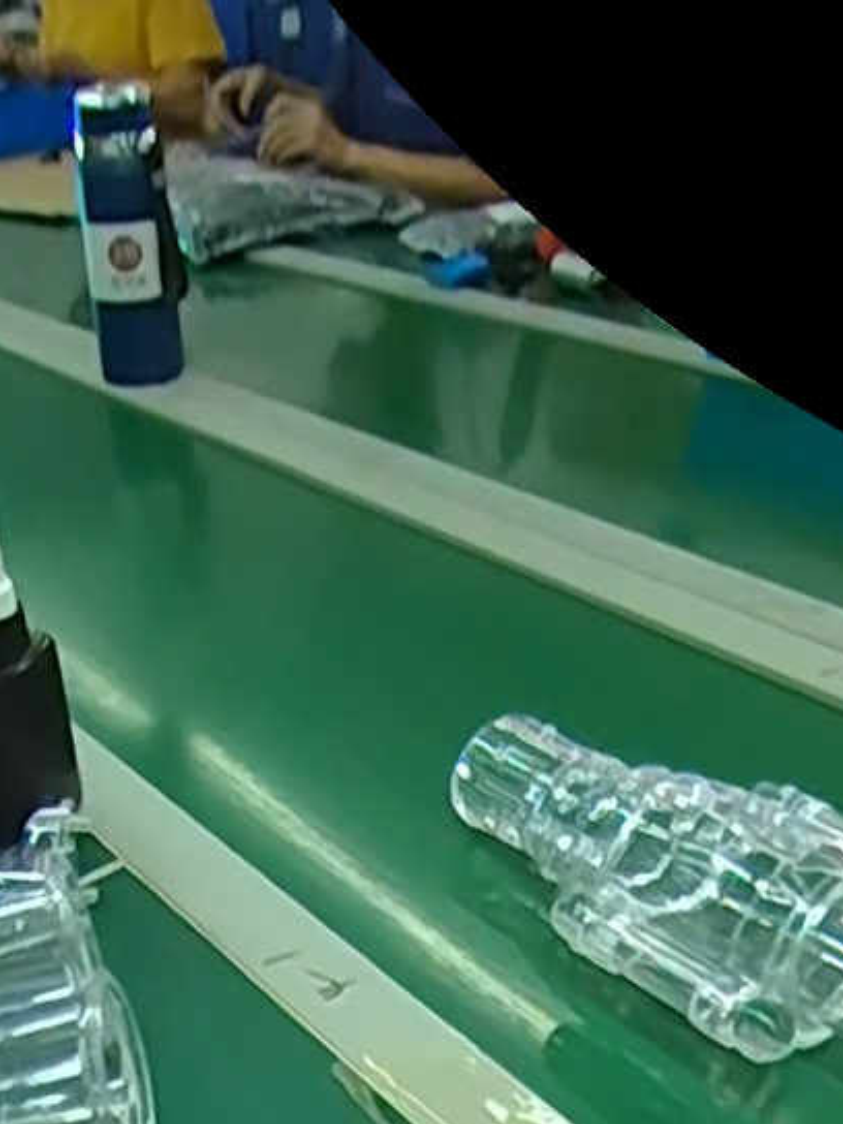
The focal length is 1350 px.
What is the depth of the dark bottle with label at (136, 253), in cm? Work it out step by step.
Edge pixels: (113, 83), (150, 386)
Physical size ≈ 25.8 cm
Size in pixels = sqrt((150 - 113)^2 + (386 - 83)^2) = 305 px
Distance from the camera = focal length * physical size / size in pixels = 1350 * 25.8 / 305 = 114.2 cm
